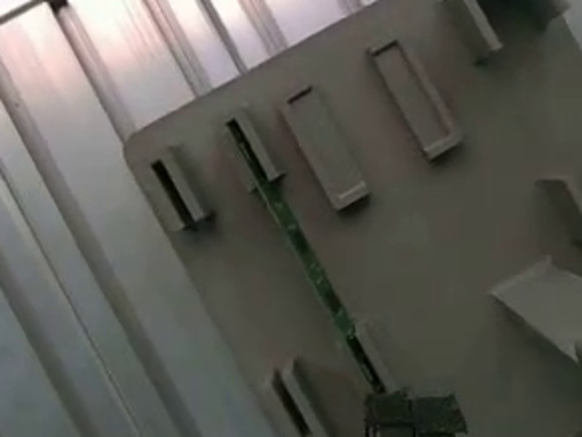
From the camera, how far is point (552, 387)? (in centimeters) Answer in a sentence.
The range from the camera to point (552, 387) is 36.5 cm.
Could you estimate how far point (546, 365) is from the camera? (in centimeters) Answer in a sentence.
From the lens, point (546, 365) is about 36.4 cm away.
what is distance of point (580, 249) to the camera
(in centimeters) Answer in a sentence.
Point (580, 249) has a depth from the camera of 35.7 cm.
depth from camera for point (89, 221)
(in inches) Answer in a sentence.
Point (89, 221) has a depth from the camera of 14.8 in.
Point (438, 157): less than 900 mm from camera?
yes
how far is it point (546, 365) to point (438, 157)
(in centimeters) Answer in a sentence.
The distance from point (546, 365) to point (438, 157) is 10.8 cm.
